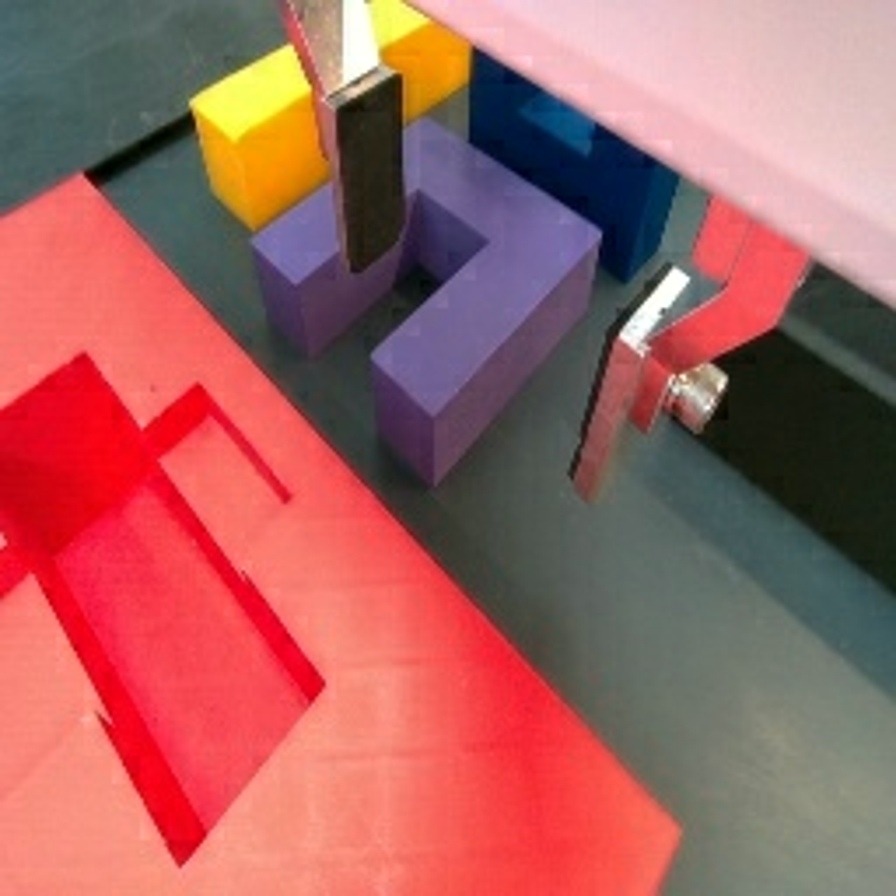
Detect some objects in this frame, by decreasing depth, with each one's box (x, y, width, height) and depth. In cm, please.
blue block: [469, 49, 210, 235]; 25.4 cm
yellow block: [192, 0, 277, 231]; 24.1 cm
purple U-shaped block: [252, 119, 350, 367]; 20.8 cm
red puzzle board: [0, 178, 679, 718]; 15.5 cm

